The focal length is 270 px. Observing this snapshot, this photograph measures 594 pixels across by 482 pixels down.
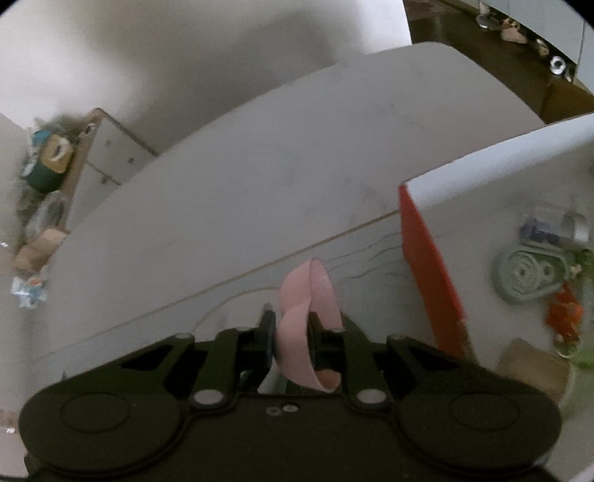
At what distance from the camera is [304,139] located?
0.332 meters

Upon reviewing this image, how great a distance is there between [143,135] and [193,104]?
0.246 m

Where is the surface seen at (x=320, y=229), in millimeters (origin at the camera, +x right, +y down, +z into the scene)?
(31, -24, 283)

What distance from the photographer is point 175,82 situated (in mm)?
779

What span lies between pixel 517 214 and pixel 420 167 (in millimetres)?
115

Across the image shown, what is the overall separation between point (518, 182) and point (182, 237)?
391 mm

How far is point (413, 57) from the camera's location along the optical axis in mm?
312

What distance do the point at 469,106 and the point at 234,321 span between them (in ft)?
1.274

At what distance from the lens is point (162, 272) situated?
356mm

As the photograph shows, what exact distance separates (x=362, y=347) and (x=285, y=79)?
106.3 cm

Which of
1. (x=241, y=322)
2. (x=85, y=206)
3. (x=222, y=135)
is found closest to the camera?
(x=241, y=322)

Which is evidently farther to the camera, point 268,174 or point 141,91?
point 141,91

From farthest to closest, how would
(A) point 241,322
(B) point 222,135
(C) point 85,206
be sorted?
(C) point 85,206 > (B) point 222,135 > (A) point 241,322

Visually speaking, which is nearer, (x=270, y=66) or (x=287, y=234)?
(x=287, y=234)

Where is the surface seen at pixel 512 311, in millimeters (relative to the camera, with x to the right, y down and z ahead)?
(190, 50, 173)

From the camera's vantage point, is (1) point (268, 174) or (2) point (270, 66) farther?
(2) point (270, 66)

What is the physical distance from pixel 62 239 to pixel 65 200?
14.5 cm

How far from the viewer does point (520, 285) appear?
17.1cm

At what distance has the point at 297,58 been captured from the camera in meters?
0.823

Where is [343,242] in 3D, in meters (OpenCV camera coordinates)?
(0.054, -0.011, 0.269)

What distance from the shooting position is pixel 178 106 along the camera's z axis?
86.7 centimetres

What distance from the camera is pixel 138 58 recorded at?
642mm

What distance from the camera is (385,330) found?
22.5cm
